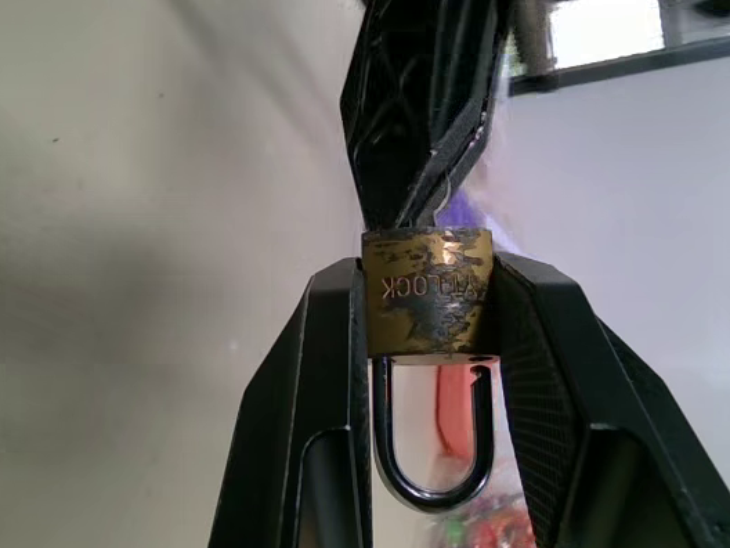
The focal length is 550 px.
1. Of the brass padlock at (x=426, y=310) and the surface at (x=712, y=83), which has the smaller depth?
the brass padlock at (x=426, y=310)
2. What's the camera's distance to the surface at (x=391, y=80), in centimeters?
10.2 cm
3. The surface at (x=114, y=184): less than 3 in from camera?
nope
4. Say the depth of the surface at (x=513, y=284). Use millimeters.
87 mm
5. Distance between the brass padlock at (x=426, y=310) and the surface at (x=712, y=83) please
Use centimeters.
100.2 cm
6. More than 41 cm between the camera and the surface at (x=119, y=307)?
nope
